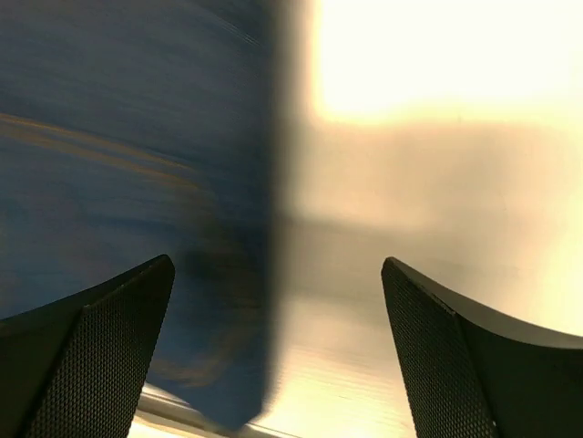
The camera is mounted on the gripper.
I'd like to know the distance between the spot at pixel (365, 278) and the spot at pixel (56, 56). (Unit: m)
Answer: 0.175 m
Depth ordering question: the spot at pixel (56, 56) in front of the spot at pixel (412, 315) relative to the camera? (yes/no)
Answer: no
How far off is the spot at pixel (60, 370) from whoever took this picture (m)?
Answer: 0.079 m
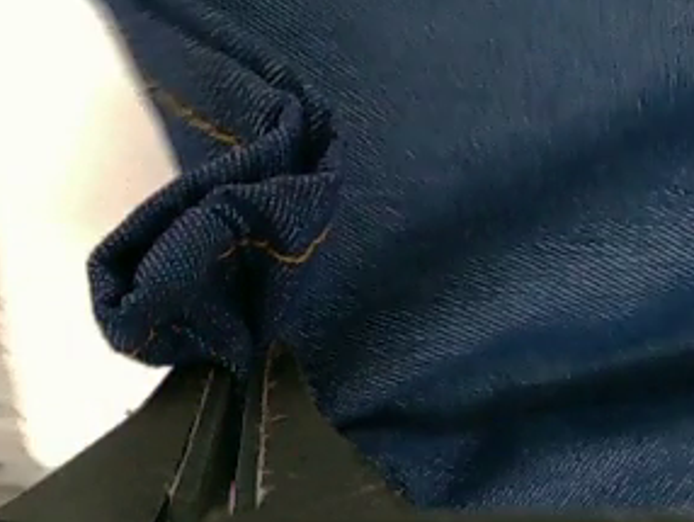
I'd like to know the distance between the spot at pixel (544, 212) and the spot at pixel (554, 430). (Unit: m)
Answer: 0.048 m
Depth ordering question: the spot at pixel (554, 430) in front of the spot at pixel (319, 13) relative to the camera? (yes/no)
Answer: no
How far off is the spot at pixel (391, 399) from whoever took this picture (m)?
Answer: 0.191 m
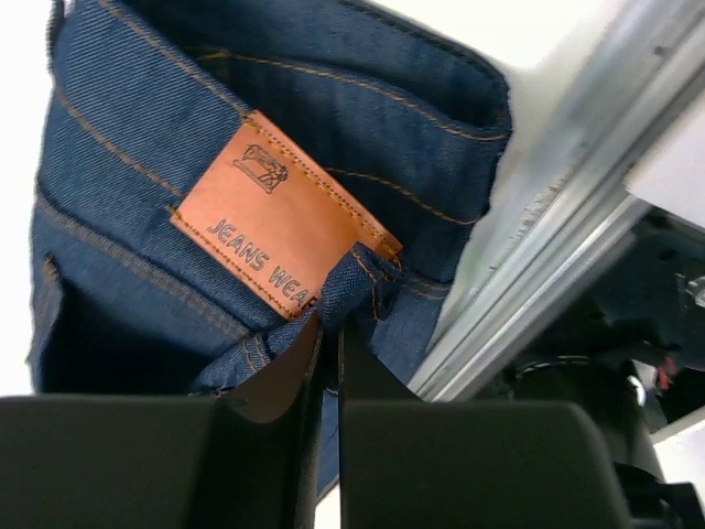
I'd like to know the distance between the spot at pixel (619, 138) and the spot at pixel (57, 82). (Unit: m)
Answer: 0.202 m
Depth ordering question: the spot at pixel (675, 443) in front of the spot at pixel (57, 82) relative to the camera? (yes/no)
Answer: no
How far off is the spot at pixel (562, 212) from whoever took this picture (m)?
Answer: 0.190 m
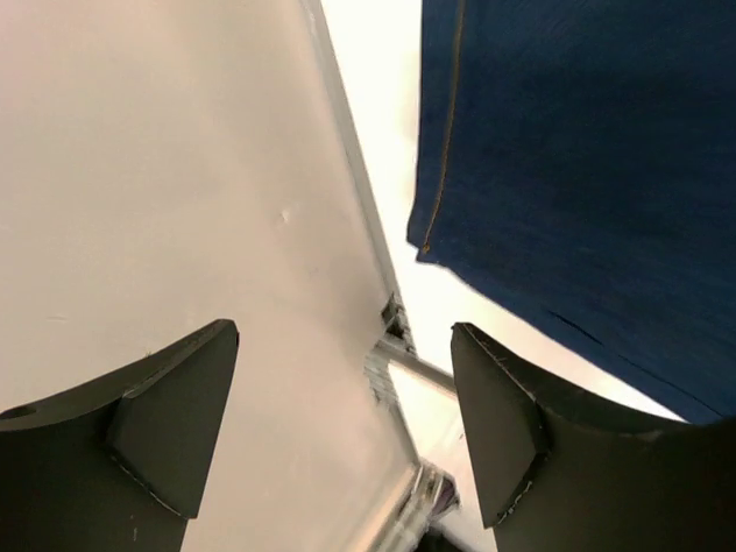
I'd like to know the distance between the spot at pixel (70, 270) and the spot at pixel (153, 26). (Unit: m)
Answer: 0.123 m
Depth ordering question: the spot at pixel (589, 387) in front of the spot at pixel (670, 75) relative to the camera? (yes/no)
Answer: no
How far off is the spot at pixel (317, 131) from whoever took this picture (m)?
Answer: 0.306 m
